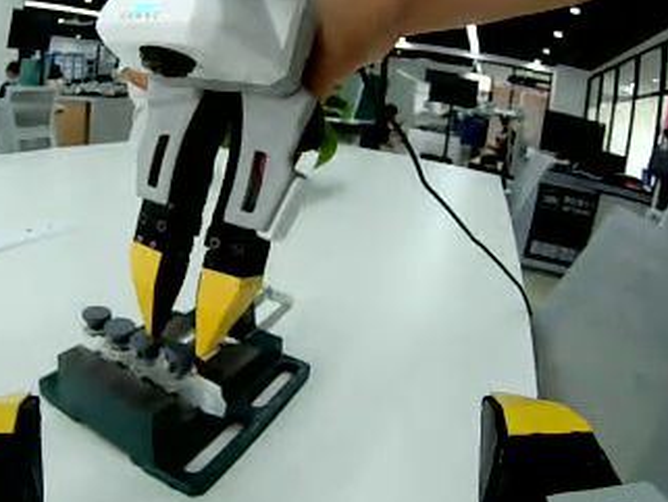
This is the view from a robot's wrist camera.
range to point x=592, y=184 = 2.59 m
farther from viewpoint point x=223, y=455 vs point x=371, y=90 = point x=371, y=90
depth of point x=433, y=59 = 5.93 m
point x=13, y=246–point x=90, y=136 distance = 5.11 m
more remote of point x=90, y=136 and point x=202, y=28 = point x=90, y=136
point x=13, y=246 depth value = 0.43 m
